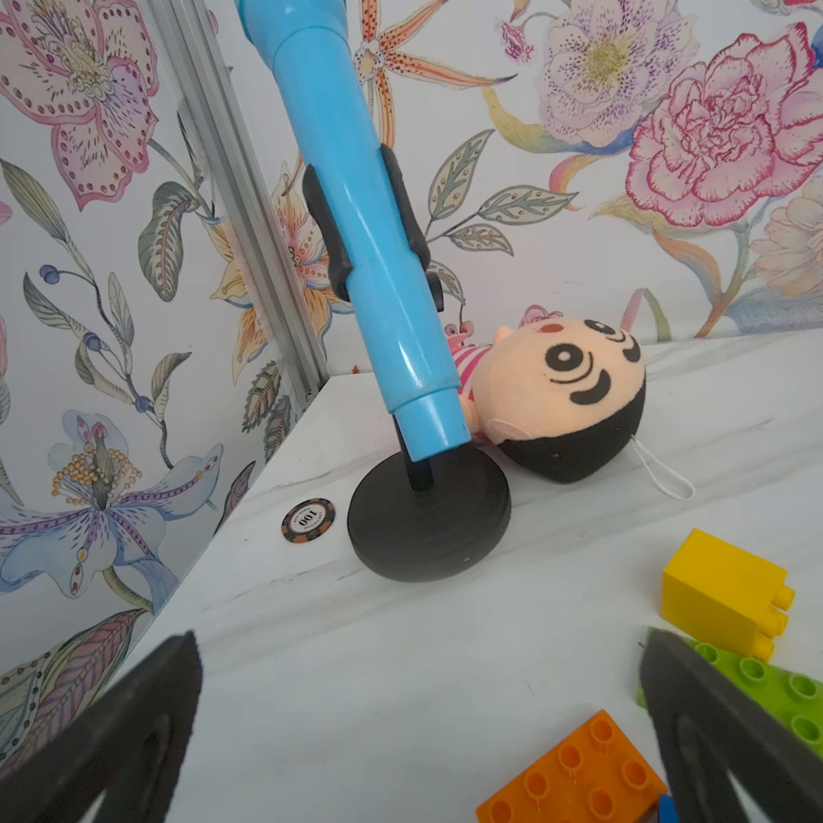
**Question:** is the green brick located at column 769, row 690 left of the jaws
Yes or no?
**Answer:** no

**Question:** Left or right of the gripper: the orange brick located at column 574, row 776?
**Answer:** right

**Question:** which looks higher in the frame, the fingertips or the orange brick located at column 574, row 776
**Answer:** the fingertips

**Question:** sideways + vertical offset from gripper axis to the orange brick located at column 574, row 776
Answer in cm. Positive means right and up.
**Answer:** (5.6, -10.5)

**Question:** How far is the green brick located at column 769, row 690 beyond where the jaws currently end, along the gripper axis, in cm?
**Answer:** 5.0

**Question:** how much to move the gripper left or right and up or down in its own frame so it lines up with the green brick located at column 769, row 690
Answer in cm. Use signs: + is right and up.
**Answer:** (13.5, -8.8)

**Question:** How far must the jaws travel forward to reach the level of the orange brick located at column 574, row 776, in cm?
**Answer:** 3.1

